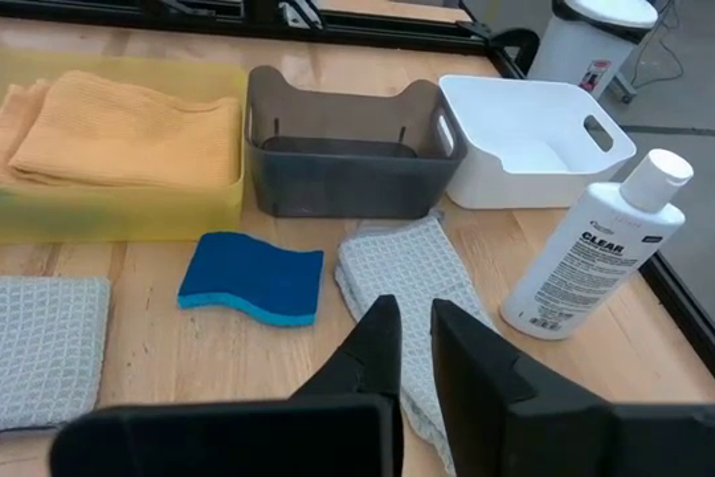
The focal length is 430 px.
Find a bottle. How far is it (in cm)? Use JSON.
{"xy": [621, 220], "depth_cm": 26.6}
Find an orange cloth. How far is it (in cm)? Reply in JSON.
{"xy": [115, 134], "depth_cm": 36.9}
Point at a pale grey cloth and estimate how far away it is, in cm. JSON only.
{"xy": [29, 319], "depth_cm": 27.9}
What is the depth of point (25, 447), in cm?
25.0
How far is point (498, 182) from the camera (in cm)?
42.5
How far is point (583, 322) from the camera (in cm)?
35.4
